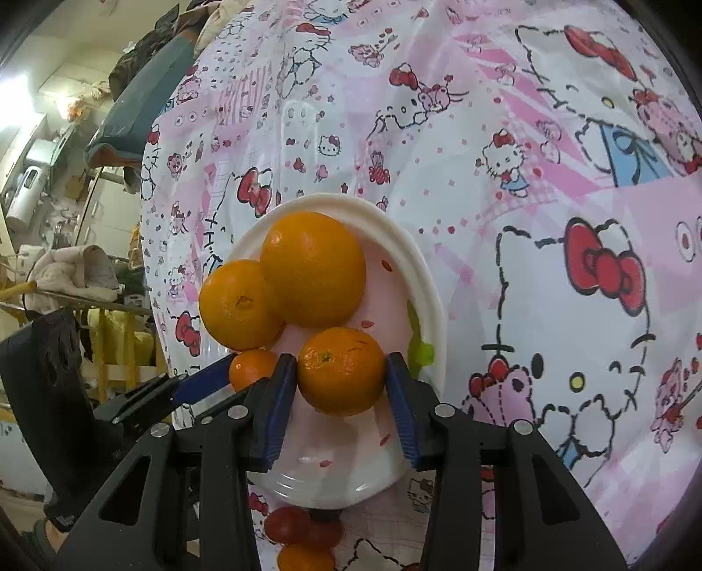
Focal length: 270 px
Input: how far away is the spot at pixel [414, 495] from the camera in this shot
I need it in mm. Format: JSON
Output: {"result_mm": 107}
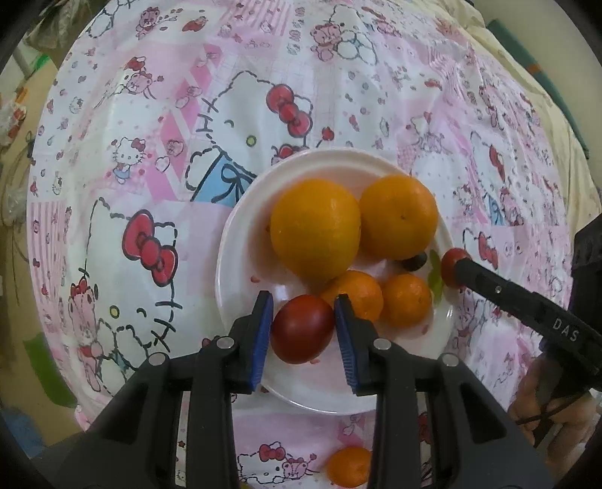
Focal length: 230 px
Input: how far away is the spot at pixel [341, 321] from the camera in this shot
I need it in mm. Format: JSON
Output: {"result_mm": 97}
